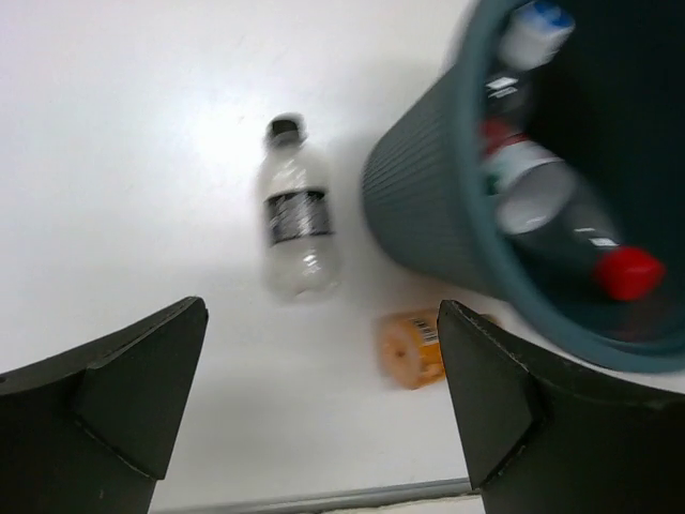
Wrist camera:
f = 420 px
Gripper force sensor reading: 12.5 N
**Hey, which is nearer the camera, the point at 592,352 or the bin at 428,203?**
Looks like the point at 592,352.

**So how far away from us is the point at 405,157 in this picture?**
About 277 mm from the camera.

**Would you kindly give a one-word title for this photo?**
Tidying

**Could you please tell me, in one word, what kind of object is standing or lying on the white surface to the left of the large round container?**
Bottle

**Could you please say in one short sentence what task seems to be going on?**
A gripper seems to be collecting bottles from a white surface and putting them in a bin.

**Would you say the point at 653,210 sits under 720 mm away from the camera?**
Yes.

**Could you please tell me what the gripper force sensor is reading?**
12.5 N

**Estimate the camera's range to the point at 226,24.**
It's roughly 376 mm from the lens.

